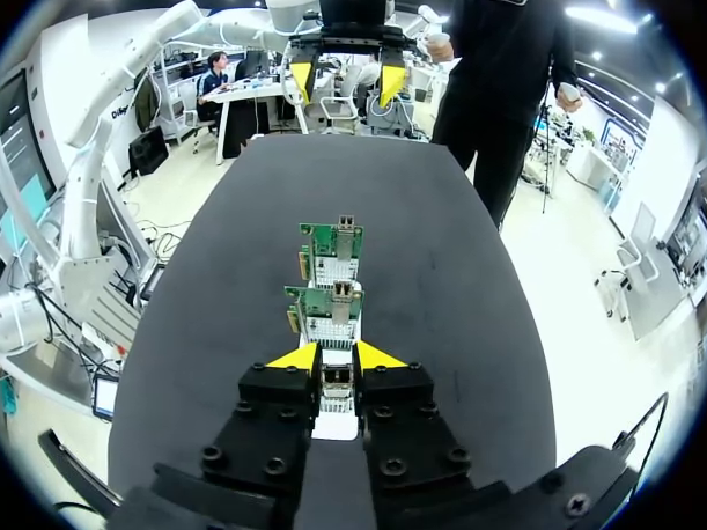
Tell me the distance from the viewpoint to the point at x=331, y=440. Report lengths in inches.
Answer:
9.1 inches
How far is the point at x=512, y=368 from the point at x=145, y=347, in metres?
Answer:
0.568 metres
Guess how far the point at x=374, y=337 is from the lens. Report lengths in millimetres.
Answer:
321 millimetres
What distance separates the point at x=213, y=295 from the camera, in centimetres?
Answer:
34.6 centimetres
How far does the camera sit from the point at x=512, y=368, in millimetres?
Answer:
284 millimetres
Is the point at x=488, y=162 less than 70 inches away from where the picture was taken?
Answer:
yep
